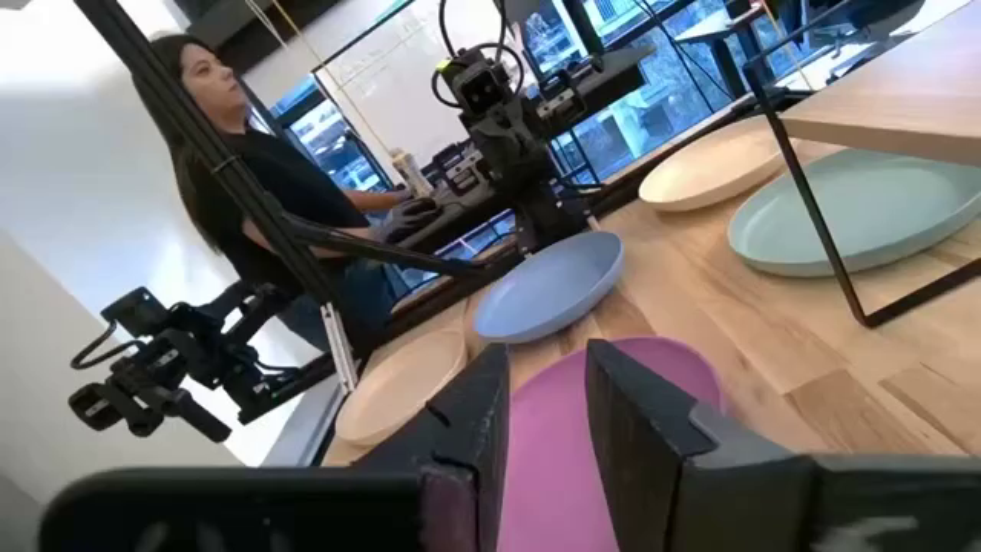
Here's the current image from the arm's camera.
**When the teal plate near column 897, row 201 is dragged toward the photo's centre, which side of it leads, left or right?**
left

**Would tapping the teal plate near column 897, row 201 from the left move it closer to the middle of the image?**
no

